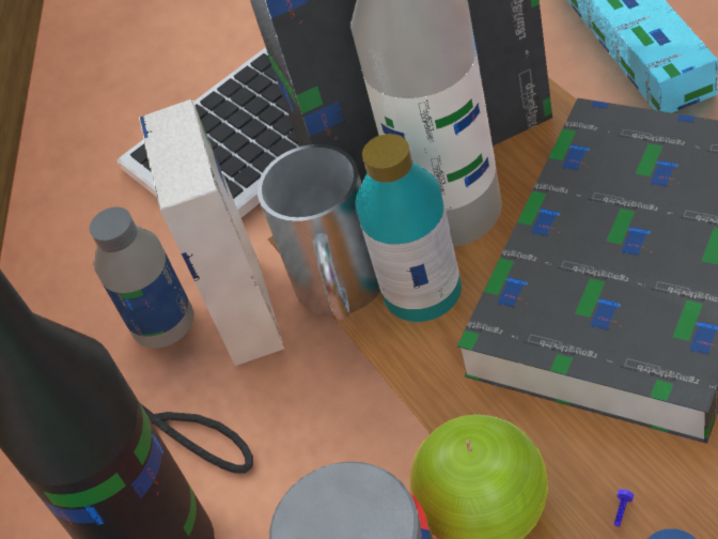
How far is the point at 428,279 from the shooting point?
84.0cm

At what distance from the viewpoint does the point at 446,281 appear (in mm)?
853

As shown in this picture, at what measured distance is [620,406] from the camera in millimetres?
785

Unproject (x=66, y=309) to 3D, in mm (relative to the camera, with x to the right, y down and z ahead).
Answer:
(-225, 31, 950)

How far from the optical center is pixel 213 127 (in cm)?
102.3

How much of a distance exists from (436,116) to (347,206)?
8.3cm

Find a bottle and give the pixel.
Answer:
(406, 232)

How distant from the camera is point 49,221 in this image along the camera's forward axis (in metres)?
1.015

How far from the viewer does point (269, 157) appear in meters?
0.985

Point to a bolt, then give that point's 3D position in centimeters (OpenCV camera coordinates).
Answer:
(624, 499), at (15.9, 13.8, 75.1)

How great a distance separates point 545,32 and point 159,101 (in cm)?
33.6

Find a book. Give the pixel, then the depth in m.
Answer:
(635, 266), 0.821 m

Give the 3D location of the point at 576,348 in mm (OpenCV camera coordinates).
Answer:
(137, 50, 790)

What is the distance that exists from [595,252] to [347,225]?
16.6 centimetres

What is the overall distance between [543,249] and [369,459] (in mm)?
184

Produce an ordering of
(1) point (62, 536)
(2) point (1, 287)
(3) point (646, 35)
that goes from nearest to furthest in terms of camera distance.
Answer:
(2) point (1, 287)
(1) point (62, 536)
(3) point (646, 35)

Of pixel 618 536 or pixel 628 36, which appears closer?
pixel 618 536

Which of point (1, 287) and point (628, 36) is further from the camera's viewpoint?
point (628, 36)

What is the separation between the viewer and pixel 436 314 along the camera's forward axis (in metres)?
0.870

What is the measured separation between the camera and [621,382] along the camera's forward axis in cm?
76.8

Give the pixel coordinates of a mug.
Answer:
(322, 234)
